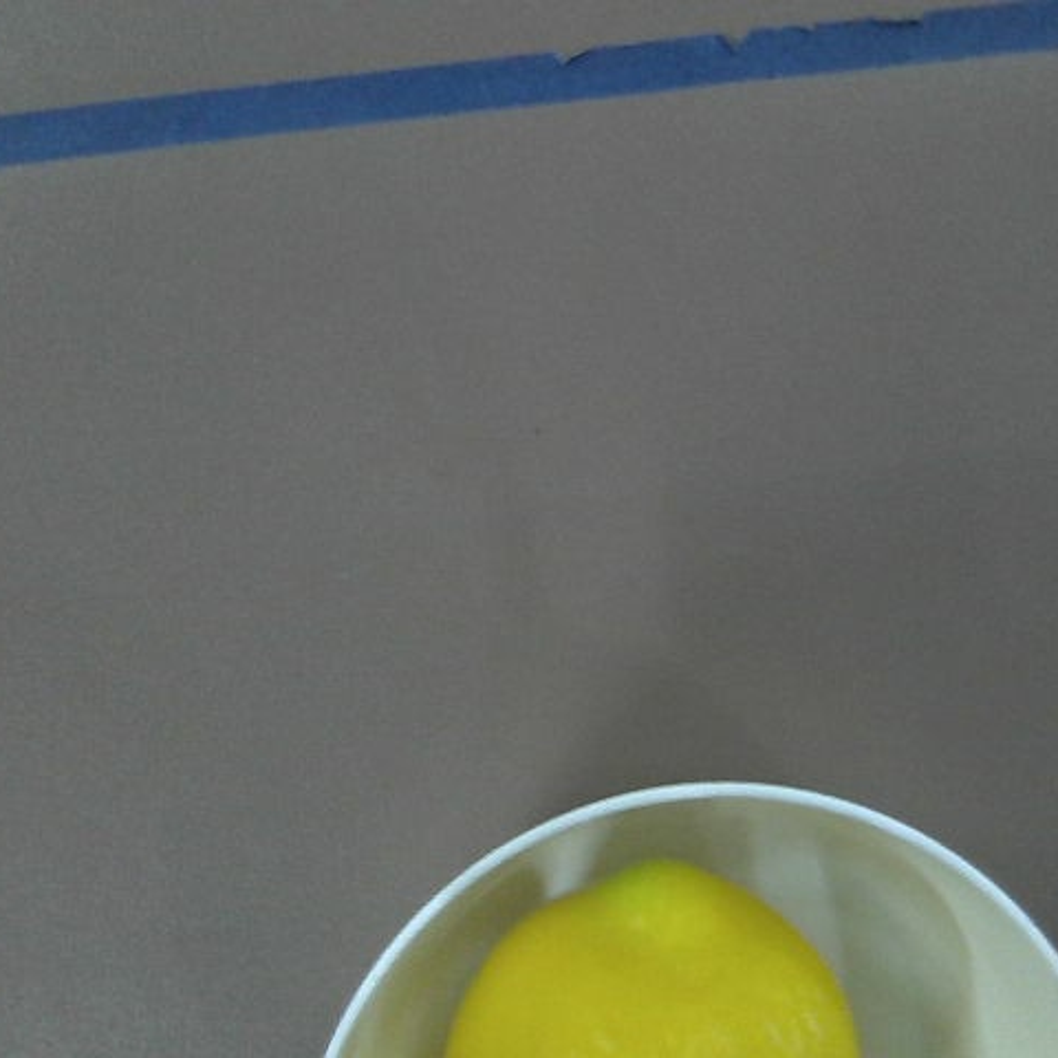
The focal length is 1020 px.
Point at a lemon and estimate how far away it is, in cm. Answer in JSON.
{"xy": [664, 959], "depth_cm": 14.9}
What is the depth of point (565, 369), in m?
0.19
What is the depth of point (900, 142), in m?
0.20
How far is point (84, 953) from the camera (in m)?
0.19
